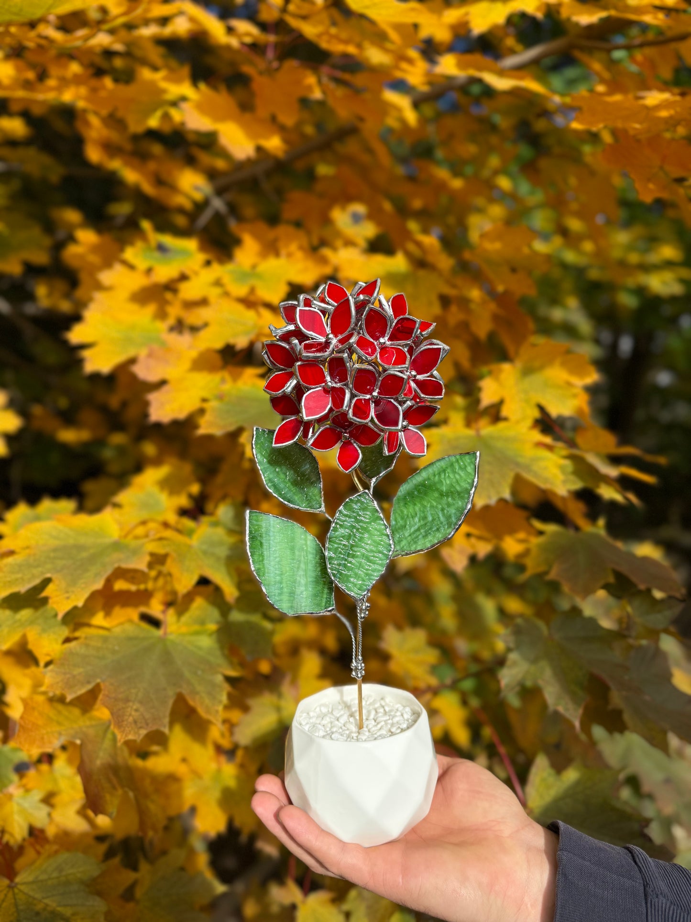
Set the gripper width for the stained glass flower sculpture: how wide is it? (in millimeters) Answer in JSON.
=> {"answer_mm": 135}
Give the true size of the stained glass flower sculpture along its longest axis. (in millimeters) Answer in JSON.
=> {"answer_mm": 243}
How wide is the red flower cluster where the fingers would close on it? (in millimeters) Answer in JSON.
=> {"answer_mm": 108}
The white ceramic pot is how far from the camera? (in millimeters) Answer in JSON.
=> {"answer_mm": 571}
